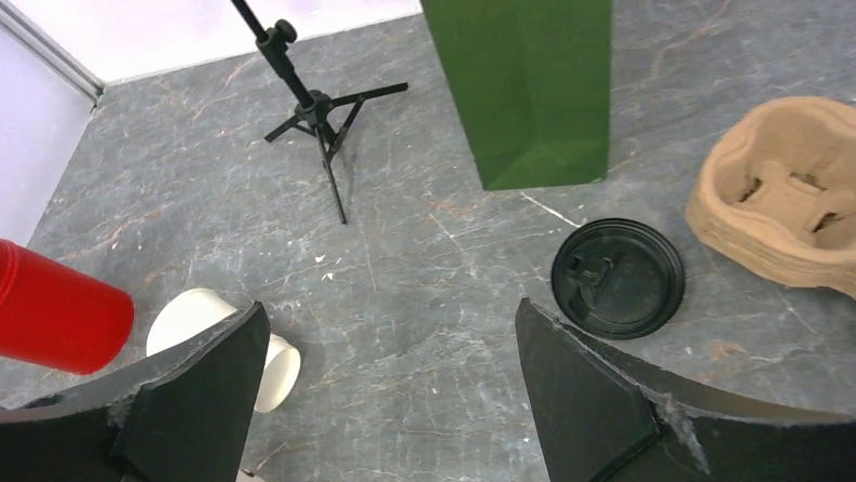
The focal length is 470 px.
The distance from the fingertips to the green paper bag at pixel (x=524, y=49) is twenty-four centimetres.
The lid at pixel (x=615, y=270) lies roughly twenty-seven centimetres from the fingertips.
